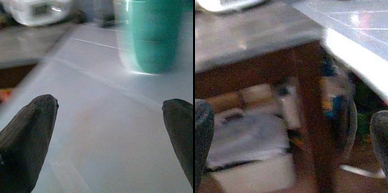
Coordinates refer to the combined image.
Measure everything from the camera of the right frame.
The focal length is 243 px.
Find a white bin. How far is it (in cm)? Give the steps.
Position in the image: (253, 167)
Edge pixels: (221, 188), (294, 169)
Size in the image = √((294 - 221)² + (188 - 169)²) = 75 px
Real size ≈ 31.3 cm
Depth = focal length × real size / size in the image = 243 × 31.3 / 75 = 101.4 cm
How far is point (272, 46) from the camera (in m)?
0.472
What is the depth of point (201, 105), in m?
0.093
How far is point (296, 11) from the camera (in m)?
0.656
